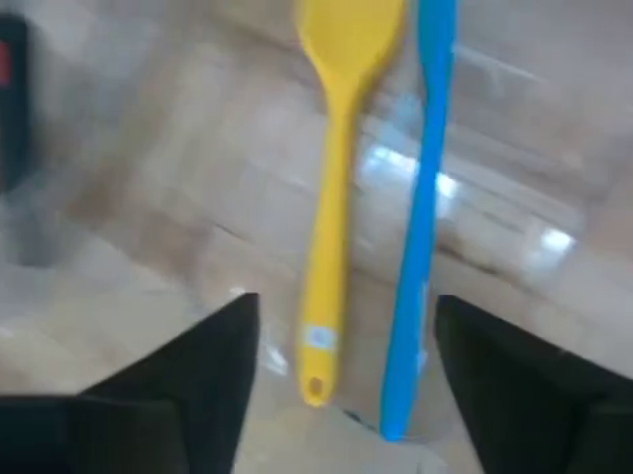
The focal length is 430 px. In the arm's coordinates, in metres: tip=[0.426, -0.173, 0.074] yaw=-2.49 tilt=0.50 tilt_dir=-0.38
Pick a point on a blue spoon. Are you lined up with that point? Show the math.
Blue spoon: pixel (397, 394)
Spot straight below the gripper: (383, 292)
Gap right in the picture ~ 0.005 m
Gap up in the picture ~ -0.043 m
Picture right, in the arm's axes = (cos(yaw), sin(yaw)) = (cos(-2.49), sin(-2.49)) = (-0.795, -0.606)
Picture up, in the arm's axes = (-sin(yaw), cos(yaw)) = (0.606, -0.795)
Move = gap right * picture right + gap up * picture up = 0.005 * (-0.795, -0.606) + (-0.043) * (0.606, -0.795) = (-0.030, 0.031) m
New position = tip + move = (0.426, -0.173) + (-0.030, 0.031) = (0.396, -0.142) m
Distance to move = sqrt((-0.030)**2 + 0.031**2) = 0.043 m
Lined up (within 0.02 m)? 0.043 >= 0.02, so no
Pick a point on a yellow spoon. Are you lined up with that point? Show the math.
Yellow spoon: pixel (351, 28)
Spot straight below the gripper: (383, 292)
Gap right in the picture ~ -0.011 m
Gap up in the picture ~ 0.111 m
Picture right, in the arm's axes = (cos(yaw), sin(yaw)) = (cos(-2.49), sin(-2.49)) = (-0.795, -0.606)
Picture up, in the arm's axes = (-sin(yaw), cos(yaw)) = (0.606, -0.795)
Move = gap right * picture right + gap up * picture up = -0.011 * (-0.795, -0.606) + 0.111 * (0.606, -0.795) = (0.076, -0.082) m
New position = tip + move = (0.426, -0.173) + (0.076, -0.082) = (0.502, -0.255) m
Distance to move = sqrt(0.076**2 + (-0.082)**2) = 0.112 m
Lined up (within 0.02 m)? 0.112 >= 0.02, so no
